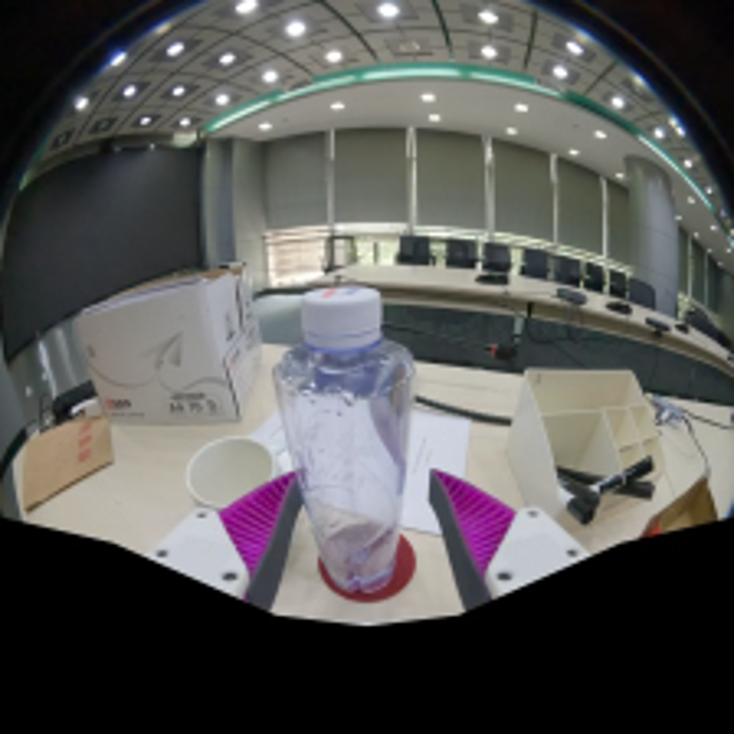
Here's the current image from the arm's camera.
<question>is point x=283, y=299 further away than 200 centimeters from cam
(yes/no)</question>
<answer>Yes.</answer>
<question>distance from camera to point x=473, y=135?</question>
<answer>Roughly 352.2 centimeters.</answer>
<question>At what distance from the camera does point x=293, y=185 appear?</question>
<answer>Roughly 427.9 centimeters.</answer>
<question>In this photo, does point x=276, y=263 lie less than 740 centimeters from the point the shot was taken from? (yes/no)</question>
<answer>Yes.</answer>
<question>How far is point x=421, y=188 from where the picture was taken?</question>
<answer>Roughly 415.6 centimeters.</answer>
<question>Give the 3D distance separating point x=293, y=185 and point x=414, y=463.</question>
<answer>Roughly 537.3 centimeters.</answer>
